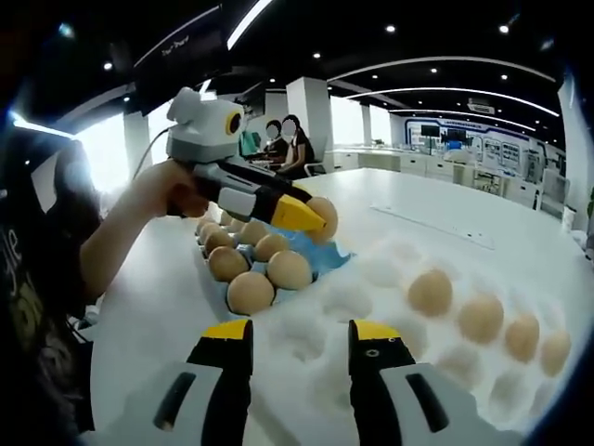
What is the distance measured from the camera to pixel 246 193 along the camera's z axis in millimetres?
157

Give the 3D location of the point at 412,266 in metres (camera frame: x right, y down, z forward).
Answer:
(0.113, 0.037, 0.172)

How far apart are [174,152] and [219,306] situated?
167 millimetres

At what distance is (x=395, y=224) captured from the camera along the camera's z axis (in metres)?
0.338

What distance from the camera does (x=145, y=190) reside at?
0.163 metres

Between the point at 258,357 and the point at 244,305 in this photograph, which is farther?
the point at 244,305

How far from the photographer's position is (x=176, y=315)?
0.559ft

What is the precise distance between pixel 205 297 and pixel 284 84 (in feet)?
16.654

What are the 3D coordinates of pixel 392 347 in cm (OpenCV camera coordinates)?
(4.0, 5.2, 6.8)

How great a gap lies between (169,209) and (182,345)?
152 millimetres

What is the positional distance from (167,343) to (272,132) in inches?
111.57

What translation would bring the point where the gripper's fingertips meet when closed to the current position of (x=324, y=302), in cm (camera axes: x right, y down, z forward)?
(0.8, 0.2, 1.8)

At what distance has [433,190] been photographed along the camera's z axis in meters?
0.562

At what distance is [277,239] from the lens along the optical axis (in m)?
0.211

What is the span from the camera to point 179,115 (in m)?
0.138

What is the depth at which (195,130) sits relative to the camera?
0.146 m

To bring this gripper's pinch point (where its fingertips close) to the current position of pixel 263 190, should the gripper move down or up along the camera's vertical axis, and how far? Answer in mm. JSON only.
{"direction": "up", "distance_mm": 88}

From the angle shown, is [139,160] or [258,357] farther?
[139,160]

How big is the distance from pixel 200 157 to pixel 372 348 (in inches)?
7.58

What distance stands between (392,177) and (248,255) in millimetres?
757

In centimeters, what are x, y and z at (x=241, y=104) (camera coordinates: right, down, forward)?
(-57.7, -123.2, 158.7)

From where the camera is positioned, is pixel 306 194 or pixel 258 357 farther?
pixel 306 194

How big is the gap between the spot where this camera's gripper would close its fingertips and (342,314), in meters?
0.021

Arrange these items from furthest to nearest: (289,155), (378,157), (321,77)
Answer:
1. (321,77)
2. (378,157)
3. (289,155)

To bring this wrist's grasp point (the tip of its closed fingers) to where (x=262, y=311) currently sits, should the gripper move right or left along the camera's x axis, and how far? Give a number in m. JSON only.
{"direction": "left", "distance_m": 0.041}

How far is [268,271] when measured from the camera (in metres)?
0.173

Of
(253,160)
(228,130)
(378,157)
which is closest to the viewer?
(228,130)
